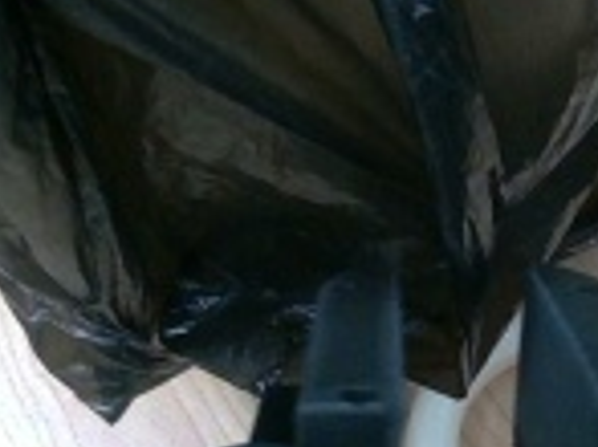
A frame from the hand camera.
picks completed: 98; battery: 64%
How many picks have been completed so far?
98 picks
How long would a straight line from point (547, 30) to the bag at (327, 75) be?
2.3 cm
Can you tell how far the bag at (327, 75) is from the camera?
8.8 cm
Say the depth of point (433, 87).
8.7 cm
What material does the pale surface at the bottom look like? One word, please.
Wood
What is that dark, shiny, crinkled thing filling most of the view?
It looks like a black plastic bag.
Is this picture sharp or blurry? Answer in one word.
Blurry
